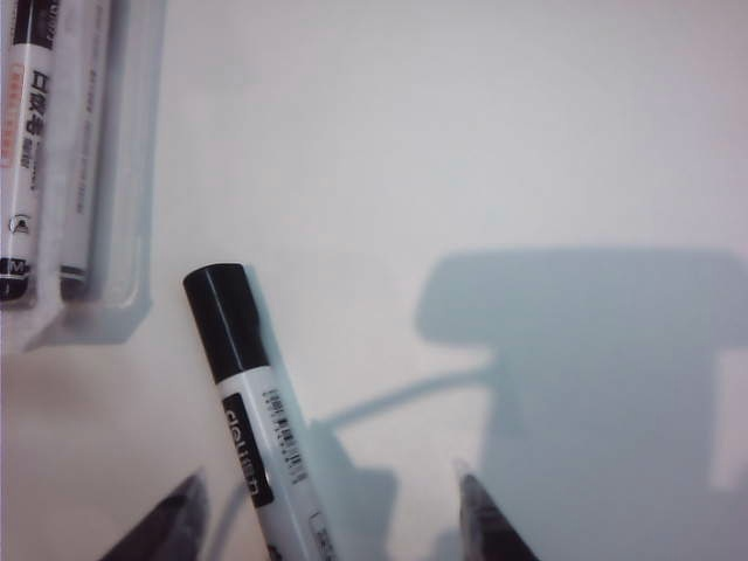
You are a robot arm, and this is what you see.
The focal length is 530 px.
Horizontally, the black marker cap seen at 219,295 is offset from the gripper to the left.
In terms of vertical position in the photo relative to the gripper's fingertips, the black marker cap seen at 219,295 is further up.
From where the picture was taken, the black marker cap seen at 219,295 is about 0.141 metres away.
